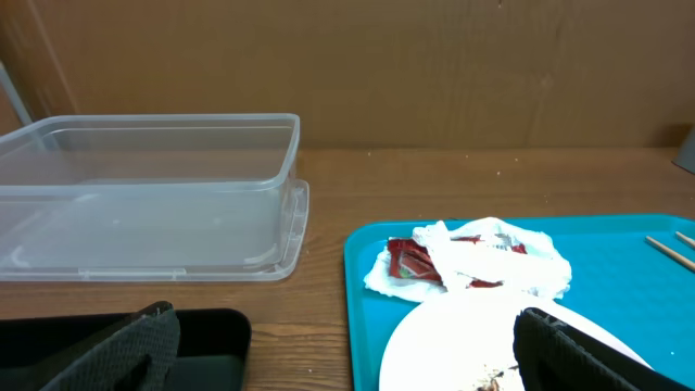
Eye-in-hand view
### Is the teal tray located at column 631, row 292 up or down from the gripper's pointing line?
Down.

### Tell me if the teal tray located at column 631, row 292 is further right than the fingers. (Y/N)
Y

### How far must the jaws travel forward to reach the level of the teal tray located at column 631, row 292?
About 18 cm.

